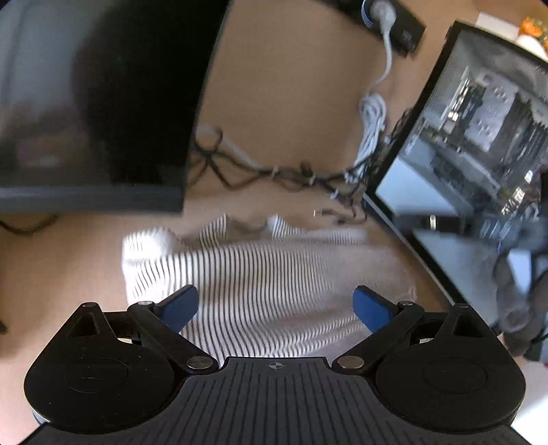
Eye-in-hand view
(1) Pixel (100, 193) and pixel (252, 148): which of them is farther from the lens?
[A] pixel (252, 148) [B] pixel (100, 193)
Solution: [A]
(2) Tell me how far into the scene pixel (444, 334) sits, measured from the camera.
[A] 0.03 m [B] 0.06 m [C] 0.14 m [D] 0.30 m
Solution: [B]
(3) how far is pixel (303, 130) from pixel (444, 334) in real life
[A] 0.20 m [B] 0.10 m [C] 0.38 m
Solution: [C]
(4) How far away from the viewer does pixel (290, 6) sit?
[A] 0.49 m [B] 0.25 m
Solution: [B]
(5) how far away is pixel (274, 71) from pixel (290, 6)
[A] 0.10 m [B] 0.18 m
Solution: [A]
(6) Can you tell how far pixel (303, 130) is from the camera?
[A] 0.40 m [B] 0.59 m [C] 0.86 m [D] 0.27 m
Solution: [A]
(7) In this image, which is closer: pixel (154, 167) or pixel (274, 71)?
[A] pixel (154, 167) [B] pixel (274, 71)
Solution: [A]
